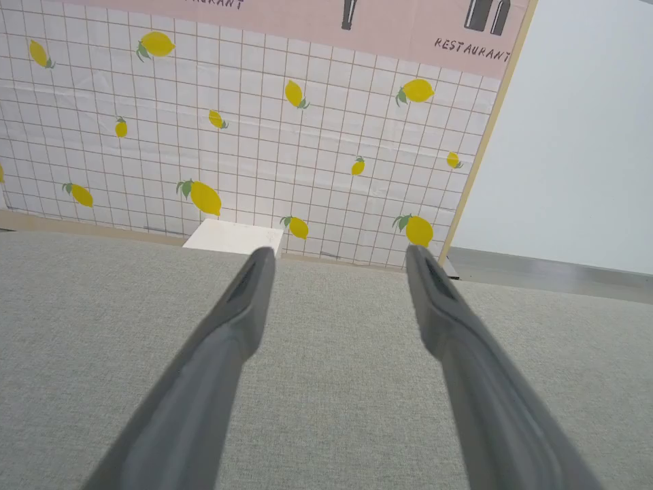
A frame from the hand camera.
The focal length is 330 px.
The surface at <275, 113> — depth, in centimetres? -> approx. 71.8cm
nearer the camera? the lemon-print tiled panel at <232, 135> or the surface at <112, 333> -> the surface at <112, 333>
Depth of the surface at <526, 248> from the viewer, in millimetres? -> approx. 1041mm
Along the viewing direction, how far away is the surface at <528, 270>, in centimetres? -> approx. 104.6cm
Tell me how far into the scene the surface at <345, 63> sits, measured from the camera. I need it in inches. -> approx. 26.3in
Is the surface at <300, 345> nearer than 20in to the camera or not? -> yes
